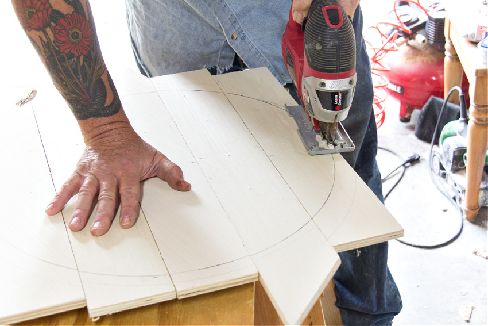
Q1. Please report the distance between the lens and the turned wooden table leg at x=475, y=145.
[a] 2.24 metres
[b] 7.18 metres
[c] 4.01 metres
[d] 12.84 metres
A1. [a] 2.24 metres

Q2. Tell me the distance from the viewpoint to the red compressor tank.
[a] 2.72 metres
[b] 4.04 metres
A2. [a] 2.72 metres

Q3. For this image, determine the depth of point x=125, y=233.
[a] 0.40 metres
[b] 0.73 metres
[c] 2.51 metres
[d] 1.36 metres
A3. [d] 1.36 metres

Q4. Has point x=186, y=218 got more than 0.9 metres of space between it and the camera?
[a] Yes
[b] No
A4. [a] Yes

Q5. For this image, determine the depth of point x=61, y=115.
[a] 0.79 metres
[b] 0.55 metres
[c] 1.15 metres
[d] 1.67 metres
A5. [d] 1.67 metres

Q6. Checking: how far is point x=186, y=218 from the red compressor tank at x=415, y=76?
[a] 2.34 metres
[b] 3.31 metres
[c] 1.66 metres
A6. [c] 1.66 metres

